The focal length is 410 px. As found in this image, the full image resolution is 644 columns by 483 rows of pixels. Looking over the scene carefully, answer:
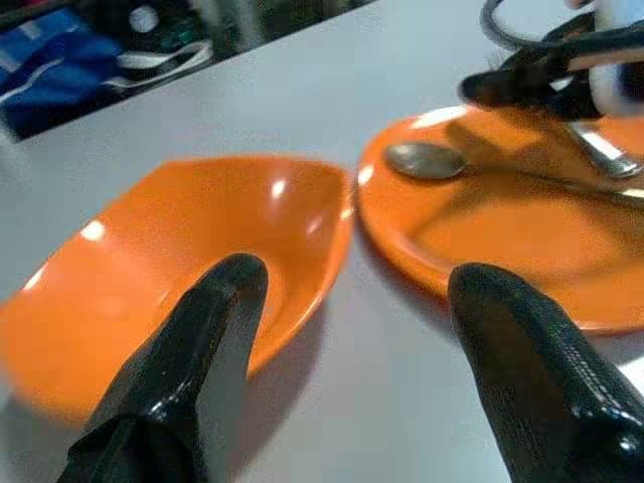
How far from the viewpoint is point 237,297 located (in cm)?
8.0

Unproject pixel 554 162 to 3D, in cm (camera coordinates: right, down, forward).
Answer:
(15.5, -5.6, 27.7)

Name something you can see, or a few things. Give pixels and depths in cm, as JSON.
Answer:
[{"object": "bowl", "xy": [180, 262], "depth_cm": 28.5}]

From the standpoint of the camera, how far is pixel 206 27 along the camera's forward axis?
887 millimetres

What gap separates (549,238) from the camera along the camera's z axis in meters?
0.23

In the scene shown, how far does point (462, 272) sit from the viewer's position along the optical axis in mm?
96

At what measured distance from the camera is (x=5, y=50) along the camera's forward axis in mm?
614

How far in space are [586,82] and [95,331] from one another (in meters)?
0.32

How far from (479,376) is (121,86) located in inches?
31.08

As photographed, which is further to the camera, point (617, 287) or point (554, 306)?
point (617, 287)

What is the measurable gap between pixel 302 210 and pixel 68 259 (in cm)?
15.0

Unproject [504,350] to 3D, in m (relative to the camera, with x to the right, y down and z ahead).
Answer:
(0.033, 0.020, 0.076)

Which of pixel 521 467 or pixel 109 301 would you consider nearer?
pixel 521 467

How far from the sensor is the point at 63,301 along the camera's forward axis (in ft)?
0.80

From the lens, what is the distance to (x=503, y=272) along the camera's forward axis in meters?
0.09

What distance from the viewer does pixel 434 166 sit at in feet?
0.96

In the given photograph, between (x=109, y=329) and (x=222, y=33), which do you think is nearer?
(x=109, y=329)

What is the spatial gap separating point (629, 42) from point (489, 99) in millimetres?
88
